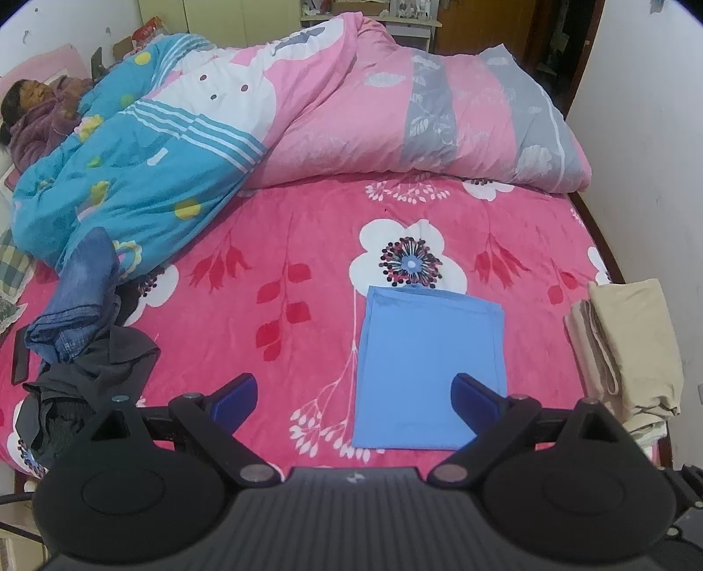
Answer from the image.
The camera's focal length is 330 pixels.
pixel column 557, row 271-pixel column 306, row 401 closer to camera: pixel column 306, row 401
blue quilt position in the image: column 132, row 167
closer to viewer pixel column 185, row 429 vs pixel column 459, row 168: pixel column 185, row 429
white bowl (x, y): white bowl not visible
